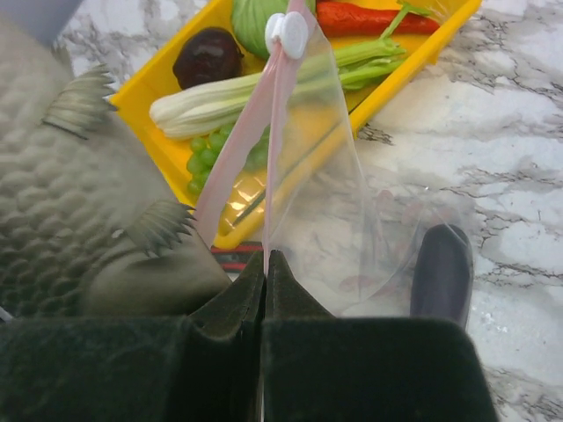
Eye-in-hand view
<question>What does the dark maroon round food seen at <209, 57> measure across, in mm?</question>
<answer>Roughly 77mm.</answer>
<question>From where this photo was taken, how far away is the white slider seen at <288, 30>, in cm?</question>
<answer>Roughly 12.6cm.</answer>
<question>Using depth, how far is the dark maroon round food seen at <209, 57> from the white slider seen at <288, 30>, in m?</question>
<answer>Roughly 0.297m.</answer>
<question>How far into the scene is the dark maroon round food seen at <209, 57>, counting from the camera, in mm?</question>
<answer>Roughly 389mm.</answer>
